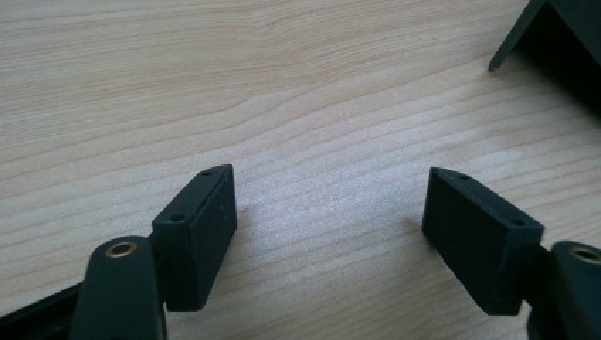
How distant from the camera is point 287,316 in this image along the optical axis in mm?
96

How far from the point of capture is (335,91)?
140mm

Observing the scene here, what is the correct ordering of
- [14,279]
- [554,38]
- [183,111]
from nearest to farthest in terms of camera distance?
[14,279]
[183,111]
[554,38]

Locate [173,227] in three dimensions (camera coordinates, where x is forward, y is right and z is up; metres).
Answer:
(0.062, -0.026, -0.012)

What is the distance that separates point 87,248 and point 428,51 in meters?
0.170

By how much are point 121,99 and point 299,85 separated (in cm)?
8.0

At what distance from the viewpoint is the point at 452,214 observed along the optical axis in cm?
8.1

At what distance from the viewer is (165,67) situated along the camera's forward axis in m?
0.146

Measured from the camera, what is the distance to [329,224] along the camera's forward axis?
11.1cm

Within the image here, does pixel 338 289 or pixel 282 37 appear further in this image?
pixel 282 37

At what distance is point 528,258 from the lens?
6.2 cm

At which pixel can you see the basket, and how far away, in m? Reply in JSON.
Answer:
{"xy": [560, 36], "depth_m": 0.155}

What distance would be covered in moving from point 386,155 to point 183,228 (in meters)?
0.088

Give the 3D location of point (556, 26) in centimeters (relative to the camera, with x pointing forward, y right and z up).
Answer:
(15.3, 12.8, 7.2)

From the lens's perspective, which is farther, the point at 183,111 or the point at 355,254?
the point at 183,111

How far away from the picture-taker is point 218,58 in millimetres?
149

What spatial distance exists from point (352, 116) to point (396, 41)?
0.055 m

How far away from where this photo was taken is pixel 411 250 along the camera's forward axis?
0.107m
